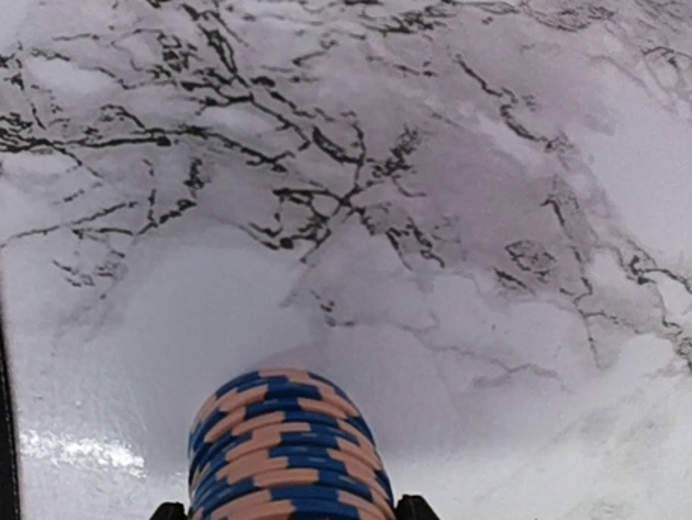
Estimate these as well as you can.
What's the depth to point (615, 382) in metres?
Answer: Seen from the camera, point (615, 382) lies at a depth of 0.130 m.
What is the distance between the camera and point (329, 17) in metres?
Answer: In this image, the depth of point (329, 17) is roughly 0.098 m.
Is point (279, 394) more than 0.19 m from where the picture was taken? (yes/no)
Answer: No
camera to point (180, 413) distance pls
(in metres)
Answer: Point (180, 413) appears at a camera distance of 0.105 m.
Camera distance of point (329, 379) in metres?
Answer: Along the camera's viewing axis, point (329, 379) is 0.111 m out.
